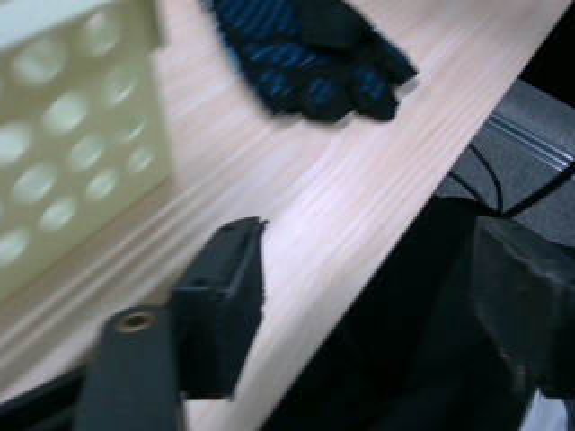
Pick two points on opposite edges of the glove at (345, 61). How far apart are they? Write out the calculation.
Physical size ≈ 8.9 cm
Opposite edges: (238, 61), (408, 61)
Size in pixels = 408 - 238 = 170 px
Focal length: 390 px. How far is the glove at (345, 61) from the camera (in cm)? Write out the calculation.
Depth = focal length * physical size / size in pixels = 390 * 8.9 / 170 = 20.4 cm
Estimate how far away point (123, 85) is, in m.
0.11
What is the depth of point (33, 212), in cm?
10.7
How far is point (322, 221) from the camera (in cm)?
15.5
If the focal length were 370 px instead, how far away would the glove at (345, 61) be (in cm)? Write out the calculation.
Depth = focal length * physical size / size in pixels = 370 * 8.9 / 170 = 19.4 cm
